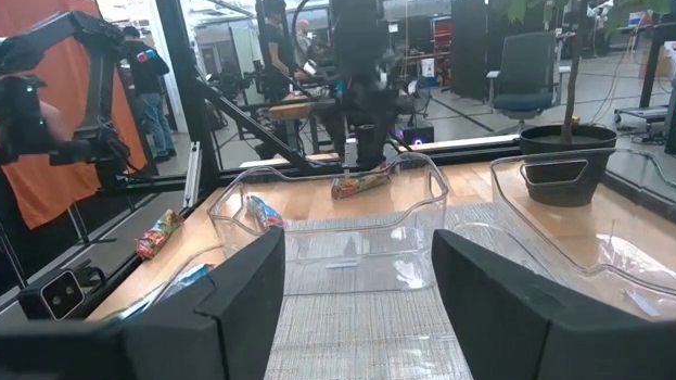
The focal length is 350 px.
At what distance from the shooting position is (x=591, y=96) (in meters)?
3.35

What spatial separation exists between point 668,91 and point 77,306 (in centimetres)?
443.6

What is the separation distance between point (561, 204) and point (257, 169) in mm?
593

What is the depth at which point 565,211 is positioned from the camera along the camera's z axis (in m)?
0.51

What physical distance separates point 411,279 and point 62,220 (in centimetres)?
297.5

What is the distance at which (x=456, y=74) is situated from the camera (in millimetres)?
4043

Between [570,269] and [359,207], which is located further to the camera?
[359,207]

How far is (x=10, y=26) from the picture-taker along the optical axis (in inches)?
86.88

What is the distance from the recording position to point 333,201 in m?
0.64

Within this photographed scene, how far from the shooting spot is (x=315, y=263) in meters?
0.44

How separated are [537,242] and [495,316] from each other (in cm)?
42.9

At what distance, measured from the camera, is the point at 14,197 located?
2.14 metres

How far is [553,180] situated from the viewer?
0.52 m

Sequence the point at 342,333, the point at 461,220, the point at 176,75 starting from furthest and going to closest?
the point at 176,75
the point at 461,220
the point at 342,333

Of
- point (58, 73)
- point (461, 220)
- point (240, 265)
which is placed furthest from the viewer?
point (58, 73)

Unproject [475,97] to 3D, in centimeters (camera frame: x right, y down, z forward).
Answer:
(154.8, -104.6, 391.7)

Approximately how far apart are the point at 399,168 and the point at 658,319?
0.48 metres

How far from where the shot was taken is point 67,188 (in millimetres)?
2516

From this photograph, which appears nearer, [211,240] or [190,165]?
[211,240]

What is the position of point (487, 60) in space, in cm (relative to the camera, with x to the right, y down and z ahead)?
(158.9, -138.0, 369.3)

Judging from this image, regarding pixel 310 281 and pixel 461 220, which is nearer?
pixel 310 281

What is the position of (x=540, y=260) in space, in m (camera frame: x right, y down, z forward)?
(0.236, 0.081, 0.406)
